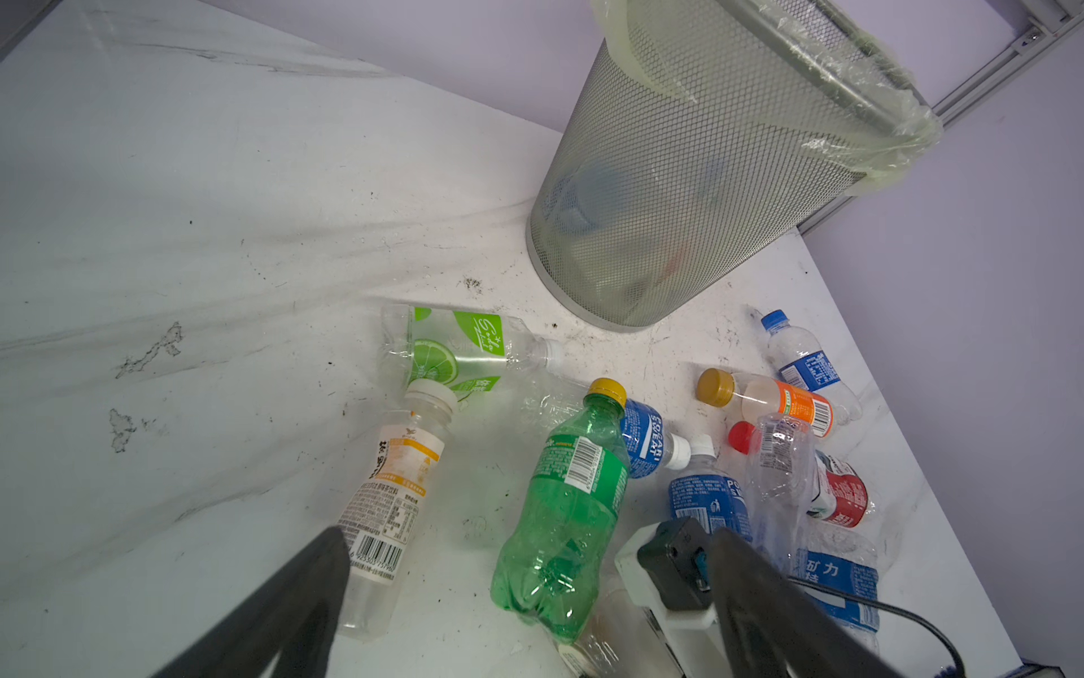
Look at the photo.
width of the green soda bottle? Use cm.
5.9 centimetres
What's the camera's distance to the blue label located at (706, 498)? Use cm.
33.2 centimetres
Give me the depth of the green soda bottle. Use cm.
22.5 centimetres
